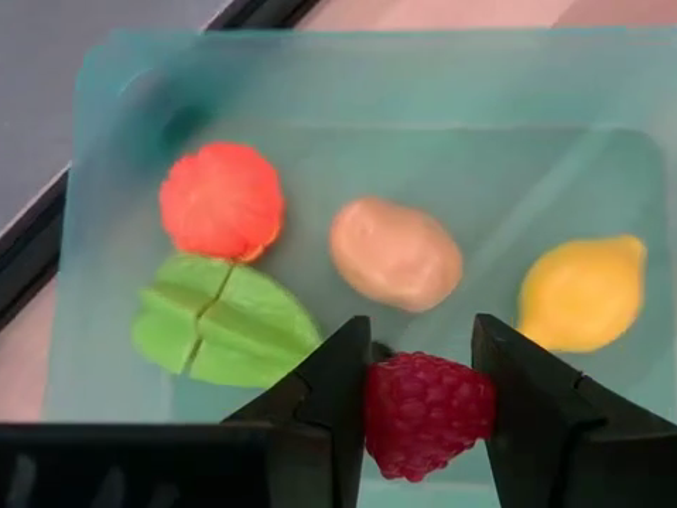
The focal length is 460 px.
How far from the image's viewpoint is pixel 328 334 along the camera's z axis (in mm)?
215

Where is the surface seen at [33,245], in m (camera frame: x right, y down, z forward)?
(-0.144, -0.004, 0.230)

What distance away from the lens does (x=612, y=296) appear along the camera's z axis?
0.489ft

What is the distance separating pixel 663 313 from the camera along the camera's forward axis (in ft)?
0.634

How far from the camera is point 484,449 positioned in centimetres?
19.7

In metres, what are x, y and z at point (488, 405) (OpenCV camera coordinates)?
(0.028, 0.028, 0.083)

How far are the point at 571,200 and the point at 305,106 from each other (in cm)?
13.4

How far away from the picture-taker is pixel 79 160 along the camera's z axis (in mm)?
170

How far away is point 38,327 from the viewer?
237 millimetres

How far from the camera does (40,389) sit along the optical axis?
0.232 metres

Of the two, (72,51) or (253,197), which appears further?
(72,51)

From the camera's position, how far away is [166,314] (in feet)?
0.601

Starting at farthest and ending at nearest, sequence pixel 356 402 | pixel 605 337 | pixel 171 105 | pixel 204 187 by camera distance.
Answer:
pixel 171 105 > pixel 204 187 > pixel 605 337 > pixel 356 402

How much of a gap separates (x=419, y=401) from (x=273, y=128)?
0.602ft

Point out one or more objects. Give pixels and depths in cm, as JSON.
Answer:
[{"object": "lemon", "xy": [583, 292], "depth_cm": 15.1}, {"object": "tan potato", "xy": [395, 252], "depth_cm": 16.9}, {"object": "red raspberry", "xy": [427, 415], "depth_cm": 7.9}]

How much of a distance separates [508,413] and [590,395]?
0.055 feet

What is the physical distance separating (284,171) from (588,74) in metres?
0.142

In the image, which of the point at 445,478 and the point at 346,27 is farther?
the point at 346,27
